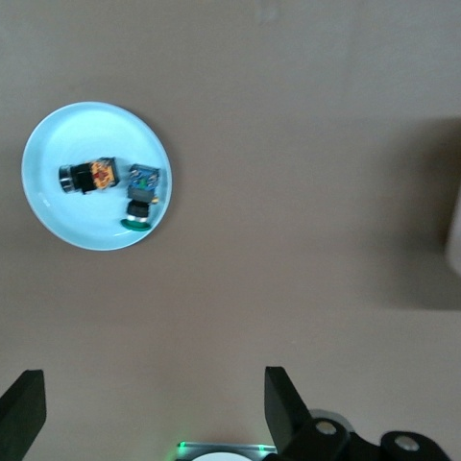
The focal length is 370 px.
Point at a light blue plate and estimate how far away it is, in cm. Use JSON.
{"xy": [84, 132], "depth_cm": 45.3}
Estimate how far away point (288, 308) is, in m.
0.526
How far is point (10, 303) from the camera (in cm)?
55.0
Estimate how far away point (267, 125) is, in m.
0.439
